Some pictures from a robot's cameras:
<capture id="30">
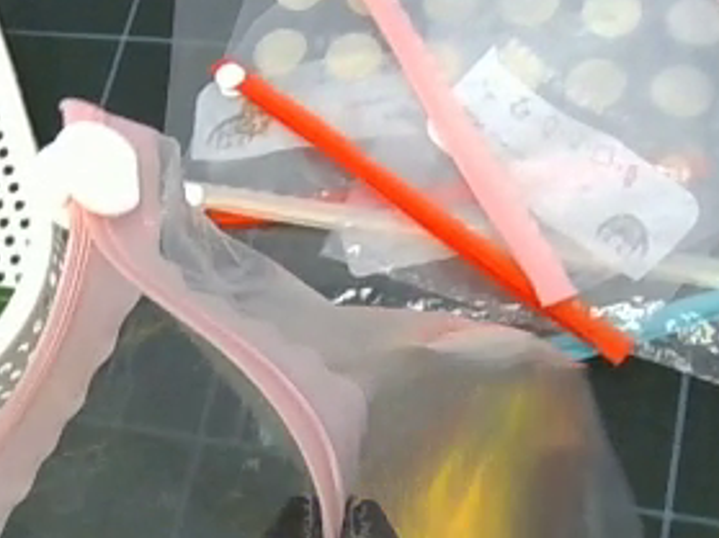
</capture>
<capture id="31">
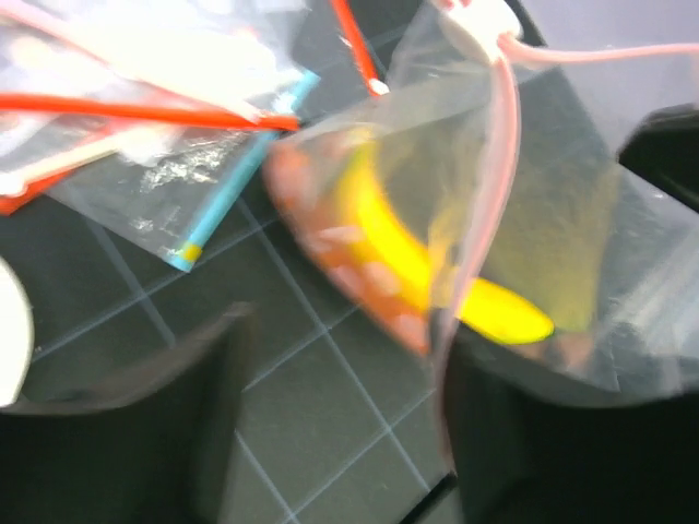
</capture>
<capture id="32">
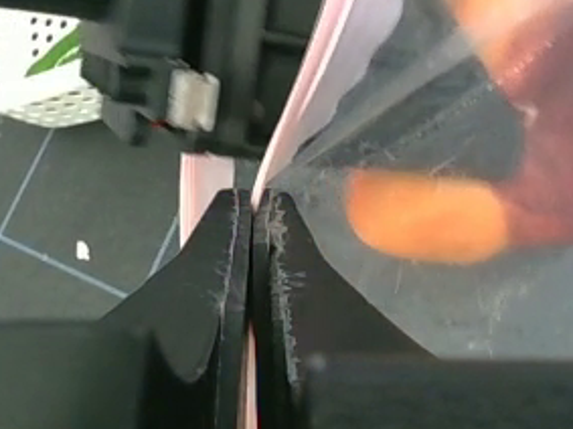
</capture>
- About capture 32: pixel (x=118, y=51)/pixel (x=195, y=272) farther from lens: pixel (x=118, y=51)
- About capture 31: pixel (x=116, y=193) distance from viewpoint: 13.4 inches
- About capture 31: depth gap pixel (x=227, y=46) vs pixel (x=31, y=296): 3.0 inches
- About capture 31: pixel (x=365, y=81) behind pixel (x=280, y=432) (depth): 3.2 inches
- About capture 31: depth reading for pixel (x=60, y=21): 13.4 inches
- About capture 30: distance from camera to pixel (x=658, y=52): 19.7 inches
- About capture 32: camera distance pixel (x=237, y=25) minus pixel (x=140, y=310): 1.9 inches
